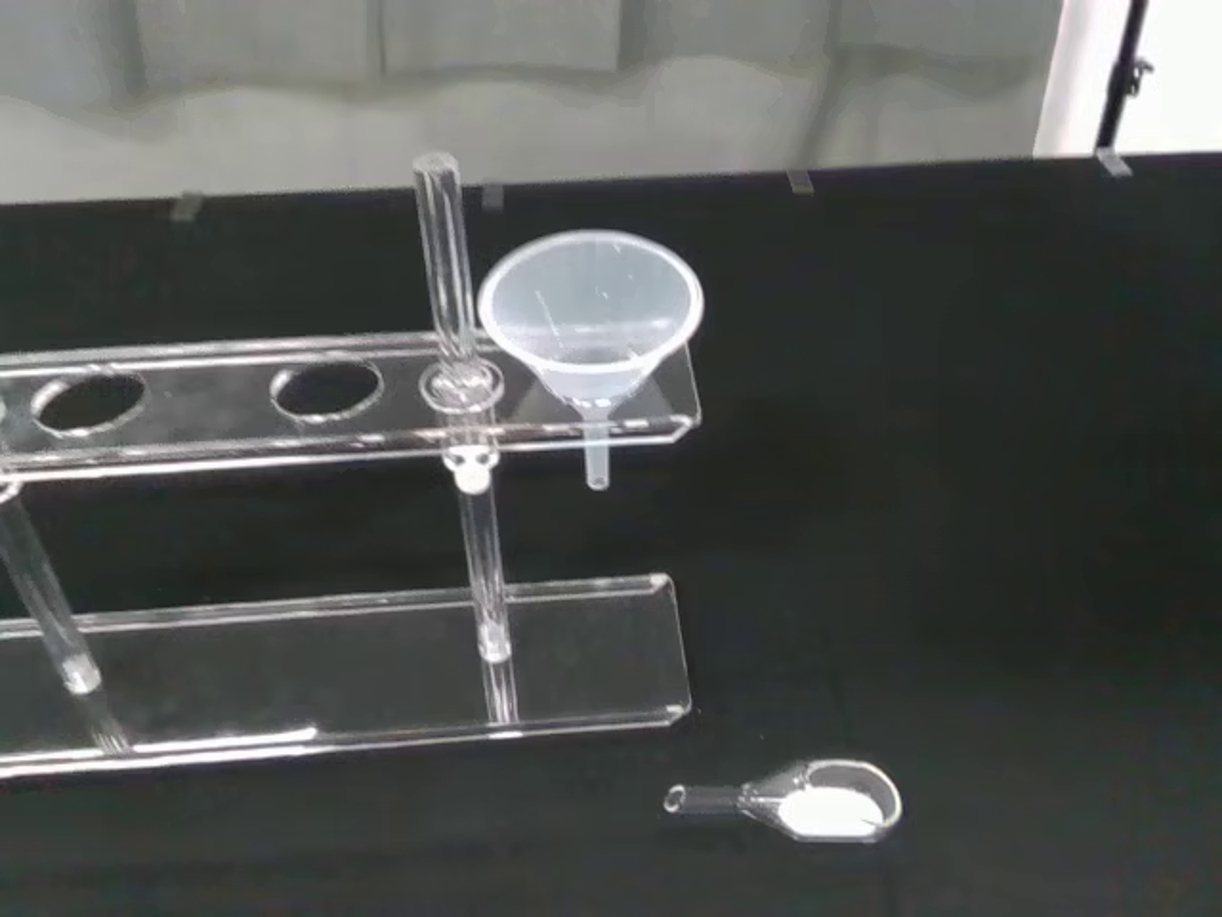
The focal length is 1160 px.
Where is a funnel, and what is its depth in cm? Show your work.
Location: (592, 323)
Opposite edges: (541, 383), (695, 277)
Size in the image = √((695 − 541)² + (383 − 277)²) = 187 px
Physical size ≈ 7.9 cm
Distance = focal length × physical size ÷ size in the image = 1160 × 7.9 ÷ 187 = 49.0 cm
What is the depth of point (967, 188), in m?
1.011
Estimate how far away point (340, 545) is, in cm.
68.5
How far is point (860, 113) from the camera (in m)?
1.202
